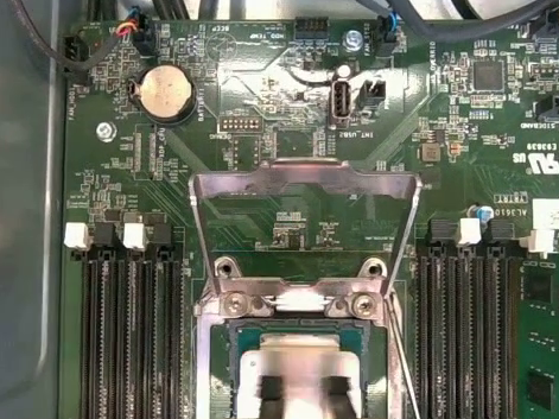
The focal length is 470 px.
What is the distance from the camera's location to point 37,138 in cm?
16.6

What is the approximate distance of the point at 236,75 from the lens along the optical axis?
181 mm

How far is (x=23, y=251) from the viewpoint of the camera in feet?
0.516

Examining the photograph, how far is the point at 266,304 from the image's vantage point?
171 millimetres

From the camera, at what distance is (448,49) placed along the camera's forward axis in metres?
0.181

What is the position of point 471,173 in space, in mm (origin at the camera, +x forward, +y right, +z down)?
(178, 72, -13)

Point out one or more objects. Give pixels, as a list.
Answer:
- silvery cpu cover [304,176]

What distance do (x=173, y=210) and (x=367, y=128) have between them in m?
0.080

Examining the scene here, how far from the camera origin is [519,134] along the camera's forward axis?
0.585 feet

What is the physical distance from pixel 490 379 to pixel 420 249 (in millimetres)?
53

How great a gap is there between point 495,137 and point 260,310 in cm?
11.0

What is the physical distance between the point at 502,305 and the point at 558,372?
29 mm

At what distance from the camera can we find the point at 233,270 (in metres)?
0.175

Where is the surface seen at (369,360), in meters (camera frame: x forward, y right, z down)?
(0.171, 0.033, 0.055)

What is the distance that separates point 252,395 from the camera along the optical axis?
6.39 inches
